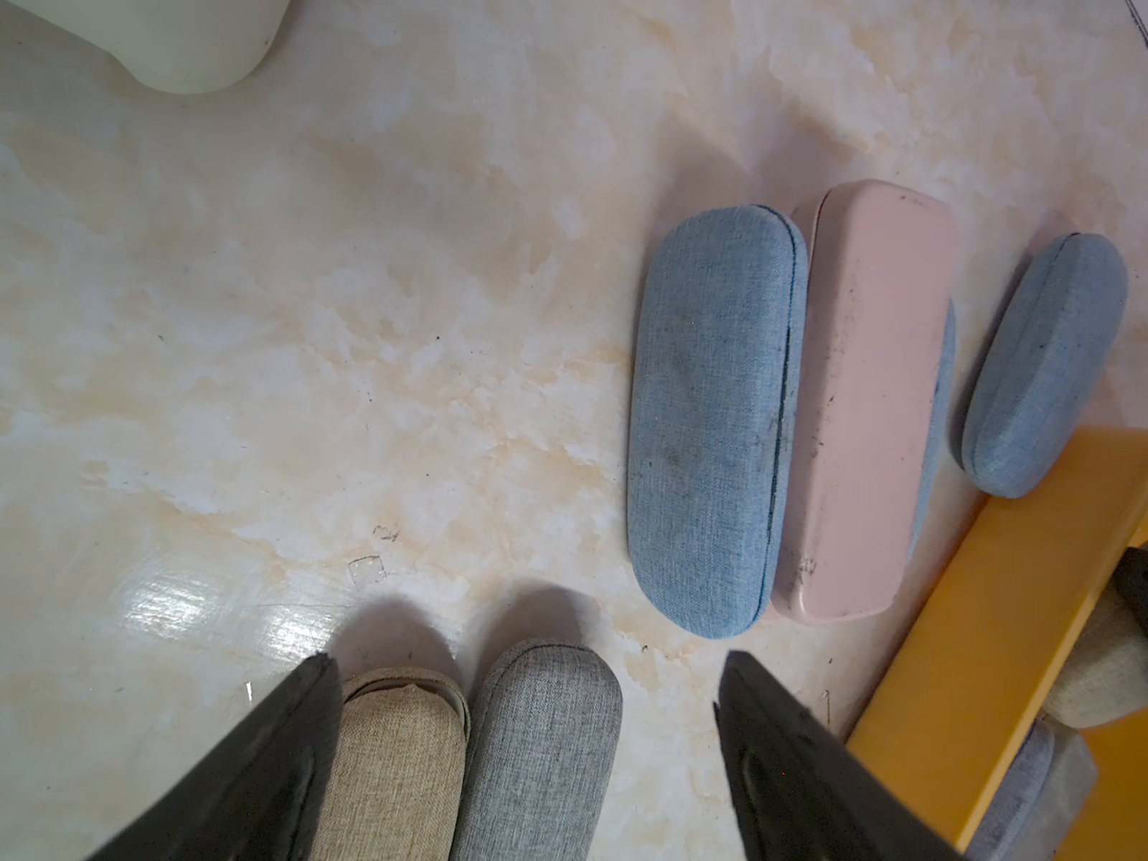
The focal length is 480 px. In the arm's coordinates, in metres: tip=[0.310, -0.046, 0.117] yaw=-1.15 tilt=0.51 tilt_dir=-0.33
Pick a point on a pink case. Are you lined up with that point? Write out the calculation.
Pink case: at (877, 231)
Going straight down, the gripper lands at: (427, 526)
Offset right in the picture: about 0.154 m
Offset up in the picture: about 0.103 m
Picture right, in the arm's axes = (cos(yaw), sin(yaw)) = (cos(-1.15), sin(-1.15)) = (0.408, -0.913)
Picture up, in the arm's axes = (-sin(yaw), cos(yaw)) = (0.913, 0.408)
Move = offset right * picture right + offset up * picture up = 0.154 * (0.408, -0.913) + 0.103 * (0.913, 0.408) = (0.157, -0.099) m
New position = tip + move = (0.310, -0.046) + (0.157, -0.099) = (0.467, -0.145) m
Distance to move = sqrt(0.157^2 + (-0.099)^2) = 0.186 m
Lined up (within 0.02 m)? 0.186 >= 0.02, so no
